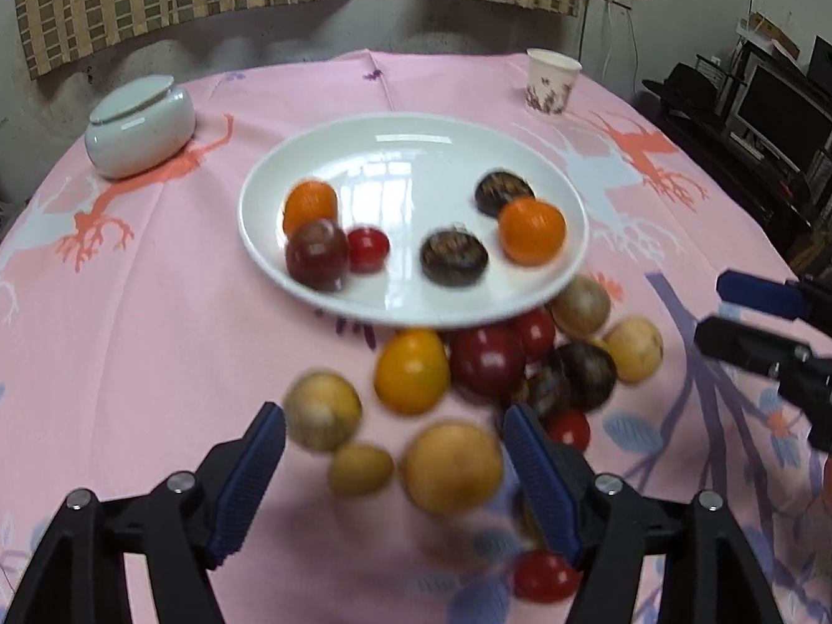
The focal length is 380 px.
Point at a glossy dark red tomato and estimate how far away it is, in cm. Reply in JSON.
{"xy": [488, 357], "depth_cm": 18.0}
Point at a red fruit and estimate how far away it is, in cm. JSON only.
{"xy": [572, 430], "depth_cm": 16.5}
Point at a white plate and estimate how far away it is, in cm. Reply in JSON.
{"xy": [401, 174], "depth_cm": 31.6}
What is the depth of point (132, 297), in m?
0.228
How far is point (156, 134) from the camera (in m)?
0.312
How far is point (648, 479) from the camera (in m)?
0.167
